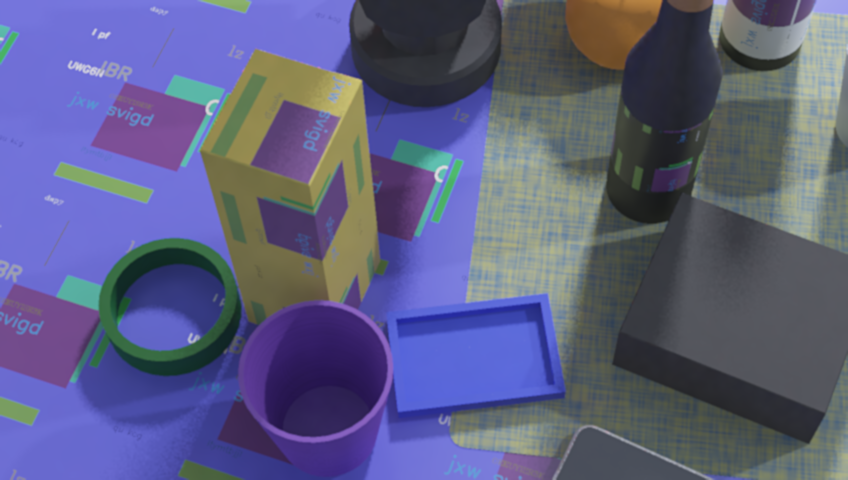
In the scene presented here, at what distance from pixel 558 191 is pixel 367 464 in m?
0.239

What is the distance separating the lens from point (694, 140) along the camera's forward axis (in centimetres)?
92.9

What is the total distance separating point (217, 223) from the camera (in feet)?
3.350

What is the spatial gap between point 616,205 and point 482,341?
0.139m

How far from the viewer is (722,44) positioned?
1081 millimetres

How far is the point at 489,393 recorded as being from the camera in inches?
37.06

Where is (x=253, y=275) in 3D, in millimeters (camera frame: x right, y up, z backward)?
(-106, -22, -915)

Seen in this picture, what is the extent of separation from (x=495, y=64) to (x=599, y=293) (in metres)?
0.195

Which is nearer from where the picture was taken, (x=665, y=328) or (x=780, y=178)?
(x=665, y=328)

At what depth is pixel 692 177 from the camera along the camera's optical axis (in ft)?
3.210

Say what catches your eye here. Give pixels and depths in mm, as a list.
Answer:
- tray [474, 355]: 963 mm

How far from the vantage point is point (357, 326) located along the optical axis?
2.914 ft

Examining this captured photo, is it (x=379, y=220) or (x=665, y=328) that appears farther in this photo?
(x=379, y=220)

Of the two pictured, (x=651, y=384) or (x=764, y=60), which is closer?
(x=651, y=384)

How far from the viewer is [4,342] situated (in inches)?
38.57

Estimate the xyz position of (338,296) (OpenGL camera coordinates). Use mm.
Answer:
(-54, -35, -922)

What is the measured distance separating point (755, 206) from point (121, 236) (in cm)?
43.9

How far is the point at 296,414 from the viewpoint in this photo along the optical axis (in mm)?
945
